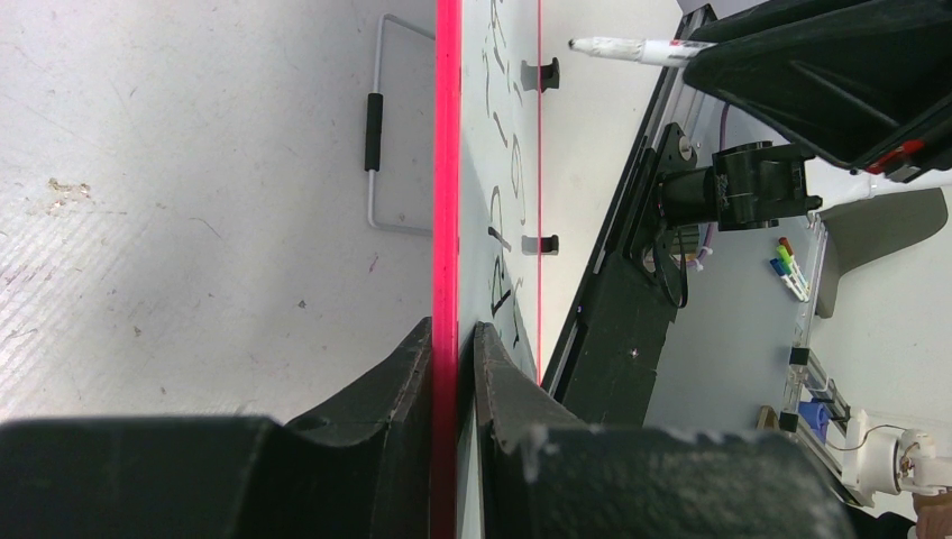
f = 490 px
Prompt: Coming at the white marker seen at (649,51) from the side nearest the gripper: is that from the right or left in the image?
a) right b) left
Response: b)

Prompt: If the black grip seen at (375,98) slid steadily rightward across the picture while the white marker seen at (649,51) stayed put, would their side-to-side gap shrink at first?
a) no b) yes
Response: b)

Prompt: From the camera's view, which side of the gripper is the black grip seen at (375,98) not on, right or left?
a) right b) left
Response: a)

